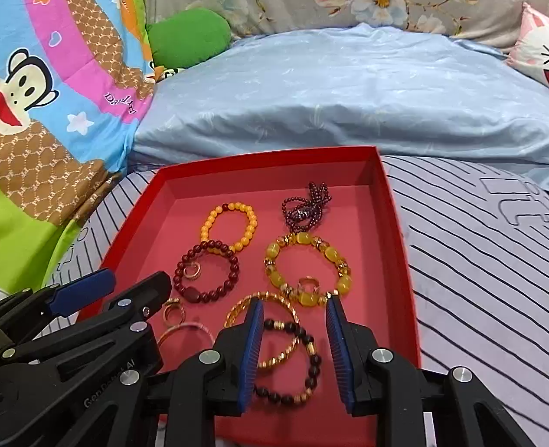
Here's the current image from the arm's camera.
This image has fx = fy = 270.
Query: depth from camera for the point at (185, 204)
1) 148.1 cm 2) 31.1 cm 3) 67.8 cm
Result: 2
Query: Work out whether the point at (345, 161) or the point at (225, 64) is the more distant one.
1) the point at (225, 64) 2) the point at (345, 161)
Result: 1
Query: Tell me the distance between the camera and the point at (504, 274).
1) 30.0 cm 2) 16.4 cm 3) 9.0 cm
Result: 2
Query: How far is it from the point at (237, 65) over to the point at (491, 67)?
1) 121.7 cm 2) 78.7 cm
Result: 2
